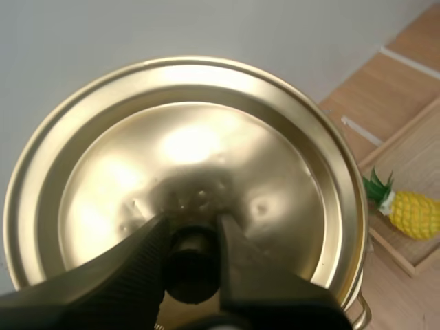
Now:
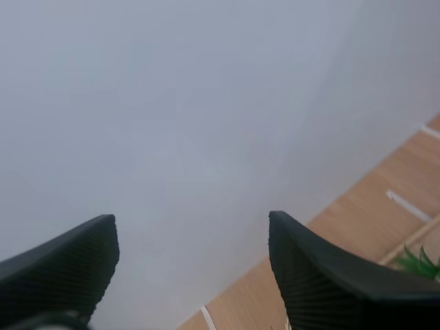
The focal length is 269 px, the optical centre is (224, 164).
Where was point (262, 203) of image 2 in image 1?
hidden
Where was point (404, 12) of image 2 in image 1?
out of view
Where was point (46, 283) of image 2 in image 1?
on the gripper
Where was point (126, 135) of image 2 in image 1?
out of view
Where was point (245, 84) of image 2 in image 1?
out of view
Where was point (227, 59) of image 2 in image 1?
out of view
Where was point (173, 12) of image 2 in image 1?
out of view
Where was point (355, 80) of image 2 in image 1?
out of view
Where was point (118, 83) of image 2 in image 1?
out of view
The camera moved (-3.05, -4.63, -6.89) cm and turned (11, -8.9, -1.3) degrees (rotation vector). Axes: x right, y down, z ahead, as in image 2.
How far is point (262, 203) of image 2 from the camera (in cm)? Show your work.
In image 1: hidden, so can't triangulate
Depth by eye ≈ 44.8 cm
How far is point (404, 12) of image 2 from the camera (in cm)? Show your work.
In image 1: out of view, so can't triangulate
Depth by eye ≈ 36.3 cm
